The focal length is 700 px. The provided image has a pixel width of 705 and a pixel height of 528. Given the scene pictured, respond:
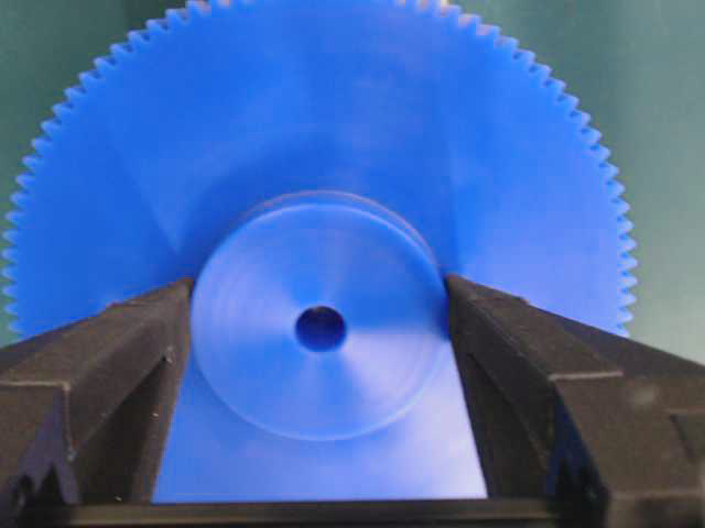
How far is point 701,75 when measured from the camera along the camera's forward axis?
0.731ft
